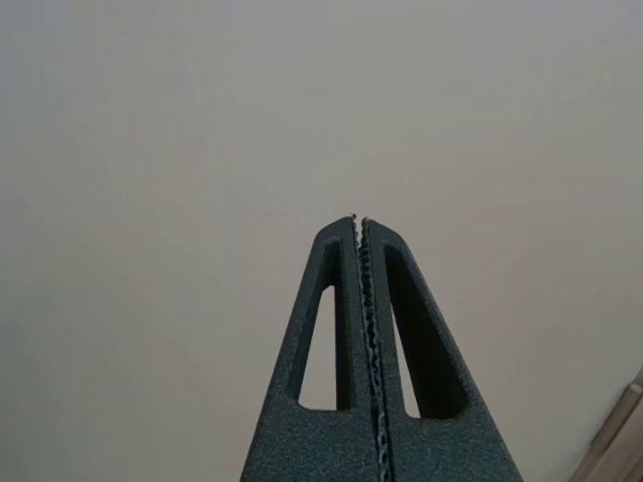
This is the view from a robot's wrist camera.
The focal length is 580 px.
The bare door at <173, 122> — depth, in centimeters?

About 46.4 cm

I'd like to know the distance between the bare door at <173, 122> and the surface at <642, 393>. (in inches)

About 22.8 in

